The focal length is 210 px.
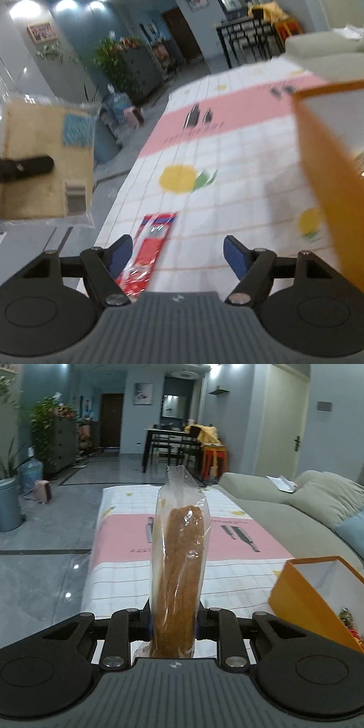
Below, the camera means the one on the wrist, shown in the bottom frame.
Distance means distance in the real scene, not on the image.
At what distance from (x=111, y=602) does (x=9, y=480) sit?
5.161ft

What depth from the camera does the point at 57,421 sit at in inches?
86.71

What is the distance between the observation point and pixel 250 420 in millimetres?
2306

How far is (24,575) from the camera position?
0.907 m

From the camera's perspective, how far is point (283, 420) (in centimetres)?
232.7

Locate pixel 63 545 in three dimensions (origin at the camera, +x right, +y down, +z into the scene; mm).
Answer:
(-774, -11, 1209)

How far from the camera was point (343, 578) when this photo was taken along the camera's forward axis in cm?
40.6

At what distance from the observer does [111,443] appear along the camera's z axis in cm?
500.5

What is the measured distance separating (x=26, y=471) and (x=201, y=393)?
13.056ft

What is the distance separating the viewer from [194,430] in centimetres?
298.7

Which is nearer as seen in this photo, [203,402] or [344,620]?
[344,620]

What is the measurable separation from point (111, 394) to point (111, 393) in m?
0.037

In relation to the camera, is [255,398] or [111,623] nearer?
[111,623]

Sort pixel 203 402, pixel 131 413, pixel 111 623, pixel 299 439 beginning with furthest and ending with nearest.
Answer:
1. pixel 131 413
2. pixel 203 402
3. pixel 299 439
4. pixel 111 623

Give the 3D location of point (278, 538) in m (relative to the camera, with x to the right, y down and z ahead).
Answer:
(0.369, -0.030, 0.739)

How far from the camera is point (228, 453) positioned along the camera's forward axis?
2939 mm

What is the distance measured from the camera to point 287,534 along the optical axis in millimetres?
777

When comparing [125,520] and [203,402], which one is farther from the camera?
[203,402]

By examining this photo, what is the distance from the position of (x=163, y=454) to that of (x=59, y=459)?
8.813 feet

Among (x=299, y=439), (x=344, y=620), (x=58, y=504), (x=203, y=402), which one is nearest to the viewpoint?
(x=344, y=620)

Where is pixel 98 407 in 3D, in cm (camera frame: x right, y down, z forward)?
(-225.3, -381.1, 447.3)

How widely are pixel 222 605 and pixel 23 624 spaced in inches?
32.63

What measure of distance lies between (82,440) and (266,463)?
4409 mm
